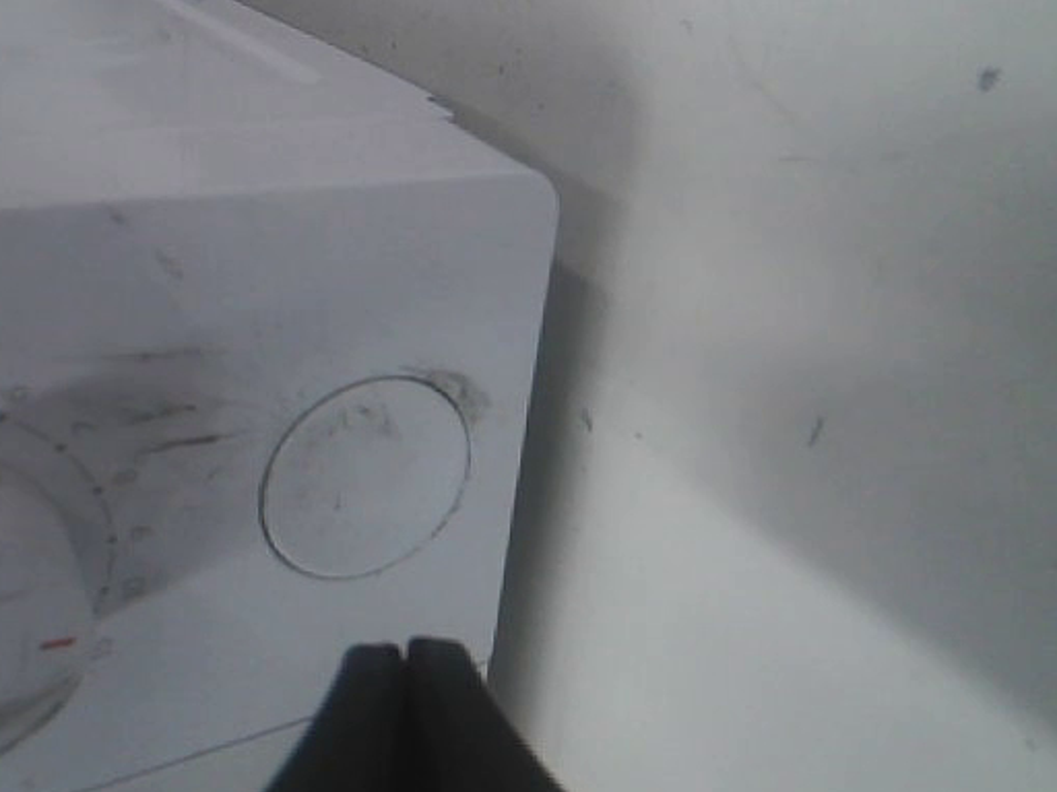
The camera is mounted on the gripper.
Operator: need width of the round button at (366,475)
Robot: ~3.5 cm
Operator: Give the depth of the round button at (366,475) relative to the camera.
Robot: ~15.5 cm
